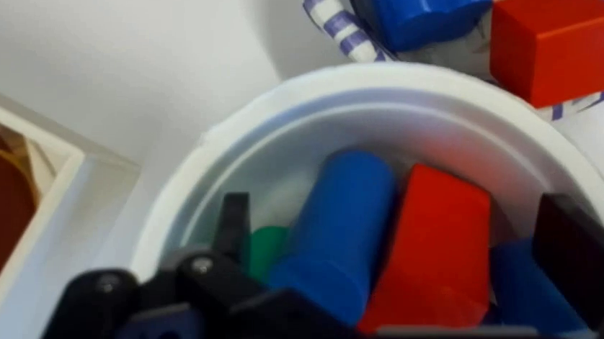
Next: depth of the red block at pixel (439, 237) minus depth of pixel (579, 250).
a. 1.8 inches
b. 0.9 inches
b.

Between pixel (216, 255) and the red block at pixel (439, 237), how far is it?
a. 2.9 inches
b. 12.3 inches
c. 5.9 inches
d. 1.4 inches
a.

Distance from pixel (228, 42) to the blue cylinder at pixel (342, 217)?
a. 30.4 inches
b. 15.5 inches
c. 4.0 inches
d. 7.9 inches
c.

Which is the far one, the blue cylinder at pixel (342, 217) or pixel (216, 255)?
a. pixel (216, 255)
b. the blue cylinder at pixel (342, 217)
b.

How far away does pixel (269, 195) sit from the point where this was shot?
a. 3.6 inches
b. 7.1 inches
c. 5.1 inches
d. 2.6 inches
b.

